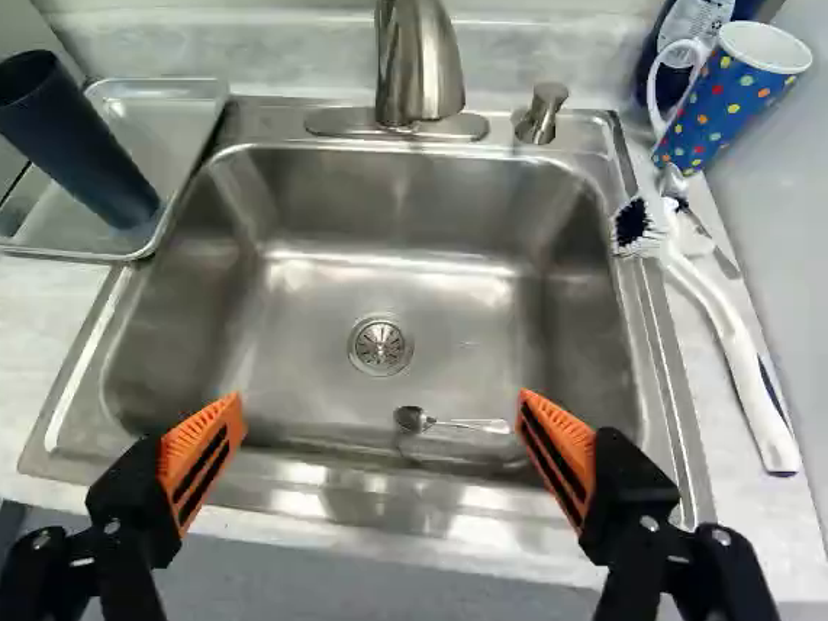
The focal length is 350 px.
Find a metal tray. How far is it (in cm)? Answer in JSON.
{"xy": [163, 118], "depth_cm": 52.7}
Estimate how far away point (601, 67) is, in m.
0.465
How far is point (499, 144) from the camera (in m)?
0.474
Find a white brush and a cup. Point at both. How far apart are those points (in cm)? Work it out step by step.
White brush: at (646, 219), depth: about 35.1 cm
Cup: at (756, 63), depth: about 30.4 cm
Gap across the image: about 15.9 cm
Depth gap = 35.1 - 30.4 = 4.7 cm
Total distance = sqrt(gap across the image^2 + depth gap^2) = sqrt(15.9^2 + 4.7^2) = 16.6 cm
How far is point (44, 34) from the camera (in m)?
0.446
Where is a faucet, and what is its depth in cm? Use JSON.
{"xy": [419, 74], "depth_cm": 24.4}
